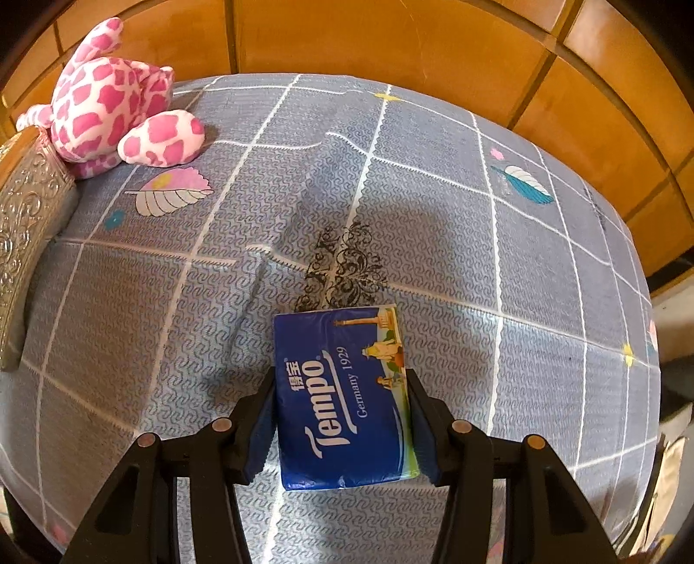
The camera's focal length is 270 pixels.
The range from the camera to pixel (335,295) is 13.5 cm.
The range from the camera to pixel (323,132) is 17.9 cm.
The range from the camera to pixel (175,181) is 14.9 cm.
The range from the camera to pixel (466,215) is 16.6 cm.
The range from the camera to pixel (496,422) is 11.9 cm.
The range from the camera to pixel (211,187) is 15.0 cm.
